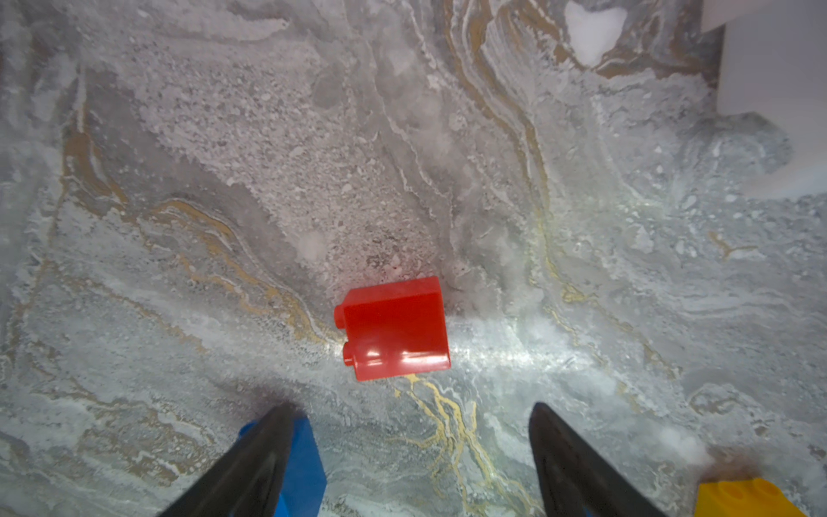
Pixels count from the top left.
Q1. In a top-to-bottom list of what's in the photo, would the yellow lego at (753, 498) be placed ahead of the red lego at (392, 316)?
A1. no

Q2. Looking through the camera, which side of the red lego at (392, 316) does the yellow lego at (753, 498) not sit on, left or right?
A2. left

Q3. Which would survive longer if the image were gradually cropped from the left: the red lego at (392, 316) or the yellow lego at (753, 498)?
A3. the yellow lego

